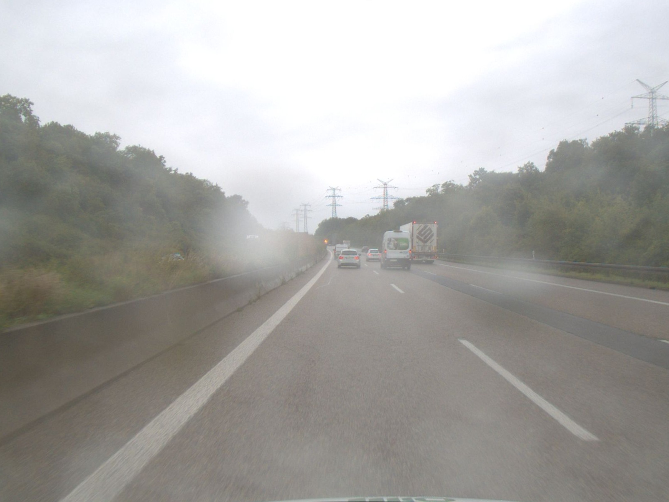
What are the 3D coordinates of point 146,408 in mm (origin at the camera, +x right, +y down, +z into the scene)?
(-1770, 1418, 6463)

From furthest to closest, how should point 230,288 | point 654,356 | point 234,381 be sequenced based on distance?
1. point 230,288
2. point 654,356
3. point 234,381

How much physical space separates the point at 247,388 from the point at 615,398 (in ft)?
12.8

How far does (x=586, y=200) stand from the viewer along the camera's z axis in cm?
5364

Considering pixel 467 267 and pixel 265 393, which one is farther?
pixel 467 267

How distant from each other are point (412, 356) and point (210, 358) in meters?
2.85

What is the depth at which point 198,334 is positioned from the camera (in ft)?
38.6

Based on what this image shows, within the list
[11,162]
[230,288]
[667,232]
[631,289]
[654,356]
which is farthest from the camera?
[11,162]

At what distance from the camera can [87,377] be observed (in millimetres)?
7051

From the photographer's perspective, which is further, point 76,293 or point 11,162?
point 11,162

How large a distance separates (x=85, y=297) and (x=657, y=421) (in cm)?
596

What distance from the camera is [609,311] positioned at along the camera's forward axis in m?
16.8

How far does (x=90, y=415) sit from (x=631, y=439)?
186 inches

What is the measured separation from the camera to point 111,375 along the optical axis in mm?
7637

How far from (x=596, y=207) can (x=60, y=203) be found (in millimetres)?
57520

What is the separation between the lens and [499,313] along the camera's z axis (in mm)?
15918

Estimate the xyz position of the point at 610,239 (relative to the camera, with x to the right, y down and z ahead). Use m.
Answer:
(17.77, -0.67, 42.69)

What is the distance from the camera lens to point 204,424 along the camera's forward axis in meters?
5.93

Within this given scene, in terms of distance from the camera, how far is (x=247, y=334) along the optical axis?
1182 centimetres

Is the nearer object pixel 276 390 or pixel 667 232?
pixel 276 390

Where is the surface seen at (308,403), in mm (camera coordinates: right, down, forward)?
(-257, 1435, 6683)

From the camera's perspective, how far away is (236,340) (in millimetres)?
11263

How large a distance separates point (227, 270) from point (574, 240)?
37.9 metres
